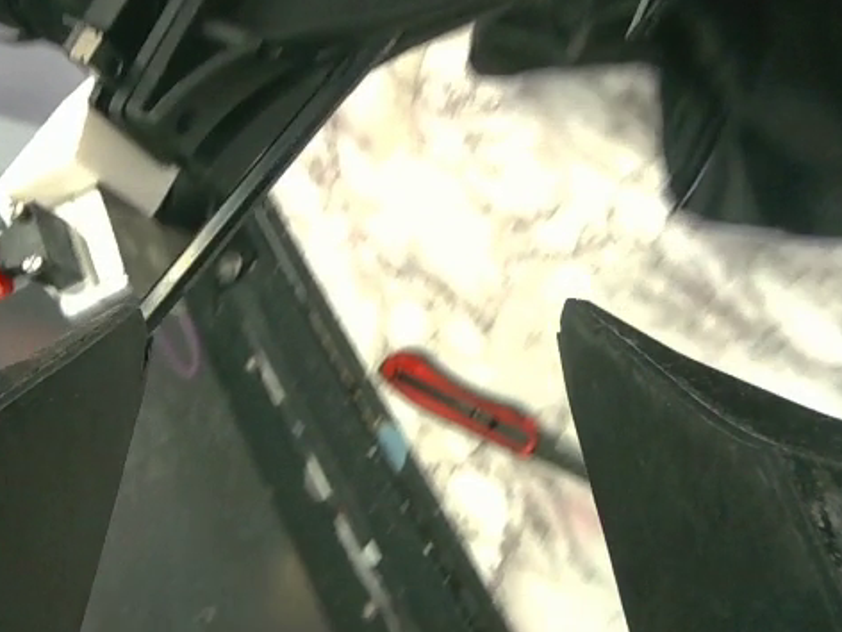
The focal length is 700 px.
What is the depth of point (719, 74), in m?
0.408
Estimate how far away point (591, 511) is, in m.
0.492
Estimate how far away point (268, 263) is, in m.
0.698
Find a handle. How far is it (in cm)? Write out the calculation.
Position in the image: (437, 391)
Opposite edges: (386, 359), (536, 448)
Size in pixels = sqrt((536 - 386)^2 + (448 - 359)^2) = 174 px
Physical size: about 14.1 cm
Distance = focal length * physical size / size in pixels = 700 * 14.1 / 174 = 56.7 cm
